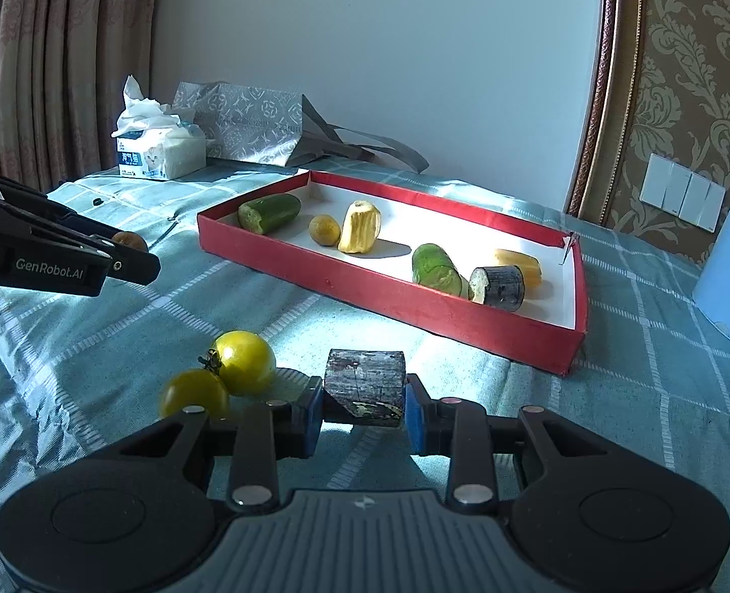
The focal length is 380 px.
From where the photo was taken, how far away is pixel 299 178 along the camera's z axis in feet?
1.389

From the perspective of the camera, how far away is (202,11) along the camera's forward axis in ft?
2.582

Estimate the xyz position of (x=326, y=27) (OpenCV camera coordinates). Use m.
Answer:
(-0.086, -0.608, 0.694)

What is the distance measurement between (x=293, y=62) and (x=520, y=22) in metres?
0.524

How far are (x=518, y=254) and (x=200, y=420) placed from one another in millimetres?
291

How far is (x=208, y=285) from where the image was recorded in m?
0.271

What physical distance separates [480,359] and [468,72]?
63.1 cm

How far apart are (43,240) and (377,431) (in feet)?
0.556

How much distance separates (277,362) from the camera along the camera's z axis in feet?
0.697

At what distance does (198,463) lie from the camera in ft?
0.229

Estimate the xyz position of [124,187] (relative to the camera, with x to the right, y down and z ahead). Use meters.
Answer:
(-0.355, -0.161, 0.458)

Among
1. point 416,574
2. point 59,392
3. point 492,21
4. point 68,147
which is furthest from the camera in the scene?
point 68,147

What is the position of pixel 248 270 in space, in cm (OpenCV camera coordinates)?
(-9.5, -2.1, 29.5)

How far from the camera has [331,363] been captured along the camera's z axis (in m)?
0.138

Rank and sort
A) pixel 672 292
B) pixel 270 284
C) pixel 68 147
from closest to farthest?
pixel 270 284, pixel 672 292, pixel 68 147

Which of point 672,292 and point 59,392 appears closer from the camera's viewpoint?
point 59,392

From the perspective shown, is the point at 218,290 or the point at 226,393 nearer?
the point at 226,393

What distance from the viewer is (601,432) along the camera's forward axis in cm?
18.0

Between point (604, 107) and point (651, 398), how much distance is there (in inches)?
19.81

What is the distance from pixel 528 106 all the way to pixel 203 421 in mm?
740

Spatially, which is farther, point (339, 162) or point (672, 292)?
point (339, 162)

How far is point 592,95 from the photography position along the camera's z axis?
46.8 centimetres

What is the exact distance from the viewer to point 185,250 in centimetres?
31.4
